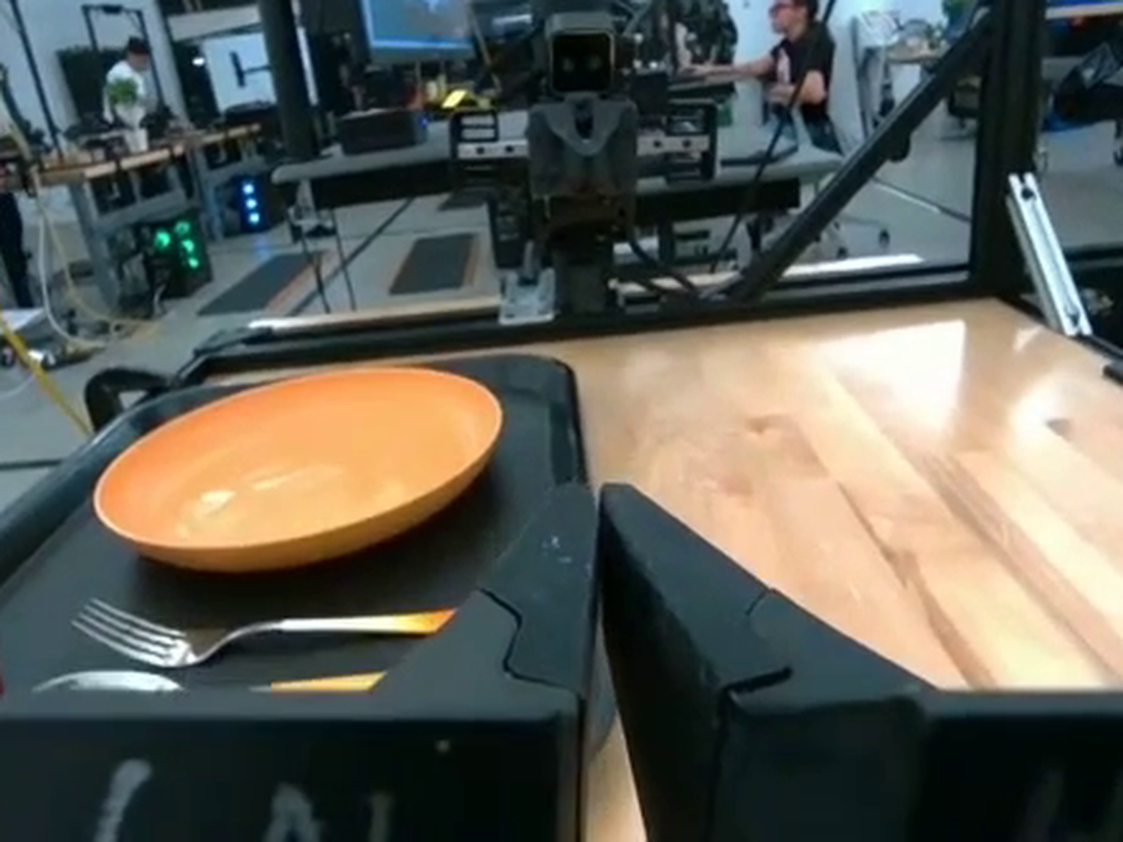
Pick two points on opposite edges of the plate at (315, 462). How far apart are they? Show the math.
Real span ~ 24.3 cm
Opposite edges: (100, 519), (500, 425)
Apparent span = sqrt((500 - 100)**2 + (519 - 425)**2) = 411 px
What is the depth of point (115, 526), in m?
0.458
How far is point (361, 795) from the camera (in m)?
0.036
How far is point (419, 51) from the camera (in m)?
1.237
